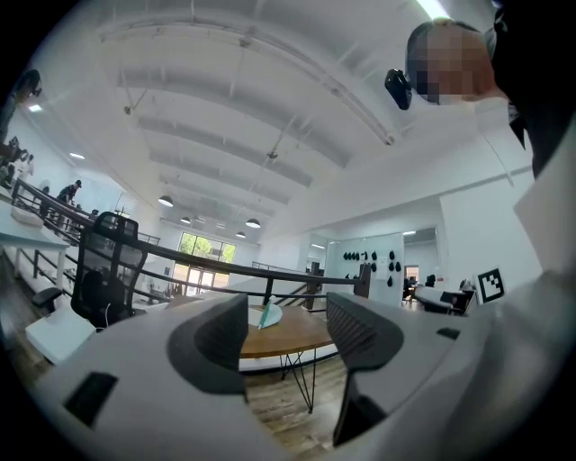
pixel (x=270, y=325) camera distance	67.3 centimeters.
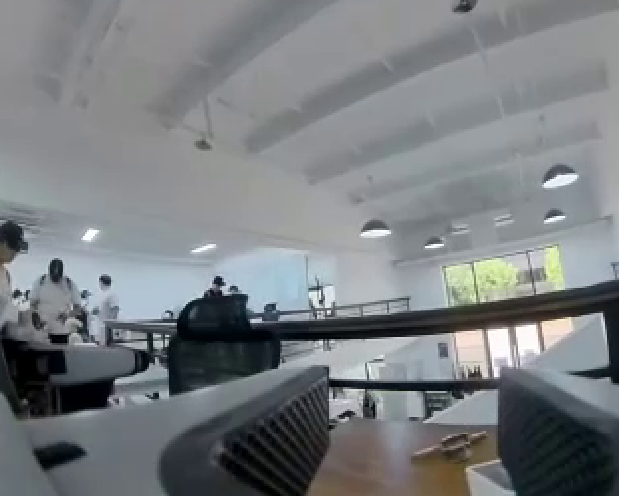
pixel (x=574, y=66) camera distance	249.3 centimeters.
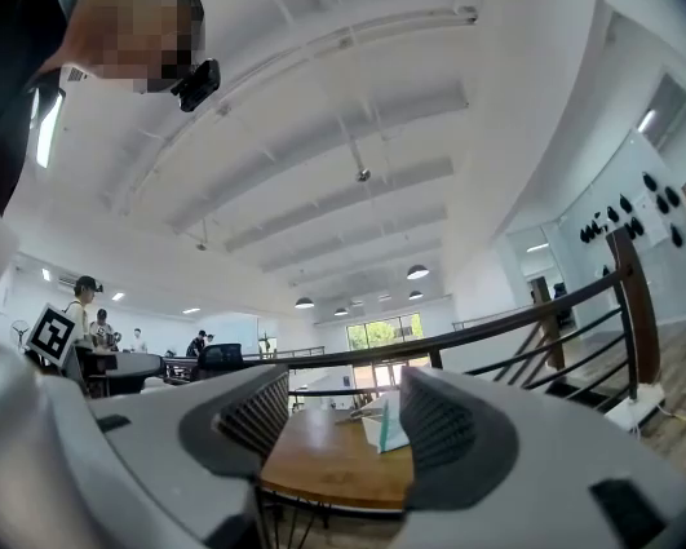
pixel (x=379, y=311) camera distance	635.9 centimeters.
